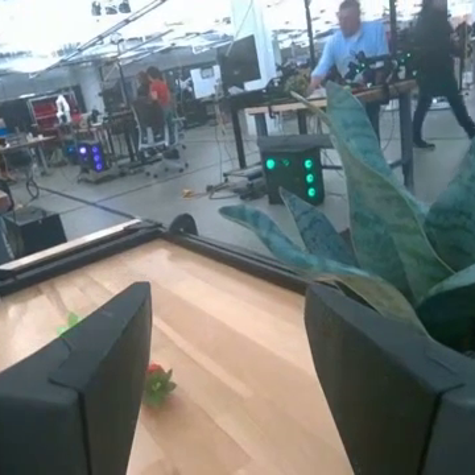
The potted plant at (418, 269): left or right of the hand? Right, no doubt.
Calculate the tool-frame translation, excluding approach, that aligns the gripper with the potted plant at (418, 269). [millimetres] The gripper should go 94 millimeters right and 29 millimeters down.
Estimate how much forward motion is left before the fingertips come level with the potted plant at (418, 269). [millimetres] Roughly 84 millimeters ahead of the tips.
